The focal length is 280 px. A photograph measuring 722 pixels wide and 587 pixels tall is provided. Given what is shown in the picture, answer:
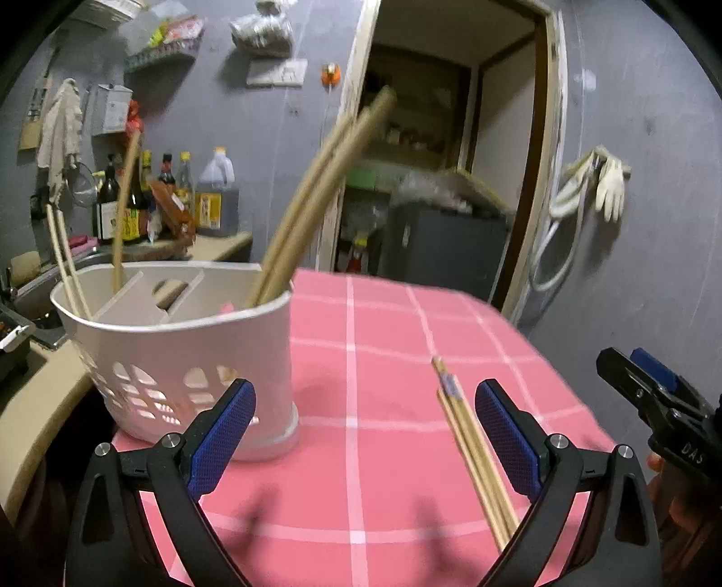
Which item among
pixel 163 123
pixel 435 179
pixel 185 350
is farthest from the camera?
pixel 435 179

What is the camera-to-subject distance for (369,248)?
184.8 cm

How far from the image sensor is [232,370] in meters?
0.127

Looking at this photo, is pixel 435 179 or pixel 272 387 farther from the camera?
pixel 435 179

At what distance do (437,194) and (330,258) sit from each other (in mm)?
695

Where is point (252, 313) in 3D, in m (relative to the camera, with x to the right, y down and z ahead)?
(-0.049, 0.004, 0.116)

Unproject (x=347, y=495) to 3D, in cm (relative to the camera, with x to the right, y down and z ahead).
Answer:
(-1.0, 13.1, 15.8)

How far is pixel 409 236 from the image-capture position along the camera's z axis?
1223mm

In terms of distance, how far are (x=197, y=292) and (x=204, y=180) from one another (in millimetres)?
652

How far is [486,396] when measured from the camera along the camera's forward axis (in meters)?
0.095

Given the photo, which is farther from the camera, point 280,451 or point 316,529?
point 280,451

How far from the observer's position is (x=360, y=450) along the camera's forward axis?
7.71 inches

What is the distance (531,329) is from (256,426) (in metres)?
1.091

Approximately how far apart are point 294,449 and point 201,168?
2.696 feet

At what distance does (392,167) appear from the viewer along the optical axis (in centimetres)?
188.8

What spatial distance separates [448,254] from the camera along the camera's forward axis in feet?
3.967

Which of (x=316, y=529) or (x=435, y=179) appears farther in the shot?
(x=435, y=179)

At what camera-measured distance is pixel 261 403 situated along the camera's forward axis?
0.491ft

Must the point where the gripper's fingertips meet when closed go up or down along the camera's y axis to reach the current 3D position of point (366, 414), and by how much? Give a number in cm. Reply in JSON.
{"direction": "down", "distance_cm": 6.1}

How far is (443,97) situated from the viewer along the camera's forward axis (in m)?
1.614

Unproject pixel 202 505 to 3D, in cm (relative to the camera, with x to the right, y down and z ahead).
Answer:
(-10.5, 13.1, 12.2)

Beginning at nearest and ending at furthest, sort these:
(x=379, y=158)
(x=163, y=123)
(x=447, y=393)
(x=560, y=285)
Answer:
(x=447, y=393)
(x=163, y=123)
(x=560, y=285)
(x=379, y=158)

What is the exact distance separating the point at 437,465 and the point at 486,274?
4.152 feet

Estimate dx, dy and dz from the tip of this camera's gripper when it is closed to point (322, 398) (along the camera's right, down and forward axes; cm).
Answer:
(-3.5, 4.9, 10.7)

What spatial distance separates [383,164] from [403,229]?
35.28 inches

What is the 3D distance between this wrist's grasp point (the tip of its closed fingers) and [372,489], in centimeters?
10.2

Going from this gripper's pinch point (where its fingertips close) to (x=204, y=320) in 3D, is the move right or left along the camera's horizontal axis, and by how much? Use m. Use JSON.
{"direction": "left", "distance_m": 0.070}
